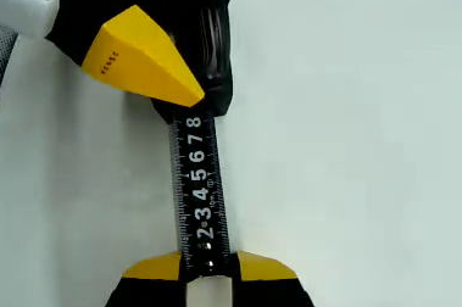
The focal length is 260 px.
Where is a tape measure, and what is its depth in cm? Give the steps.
Position in the image: (199, 196)
Opposite edges: (174, 196), (221, 192)
Apparent size = sqrt((221 - 174)^2 + (196 - 192)^2) = 47 px
Physical size ≈ 2.3 cm
Depth = focal length * physical size / apparent size = 260 * 2.3 / 47 = 12.7 cm
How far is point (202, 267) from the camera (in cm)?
10.9
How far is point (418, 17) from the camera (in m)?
0.183
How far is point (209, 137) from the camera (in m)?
0.130
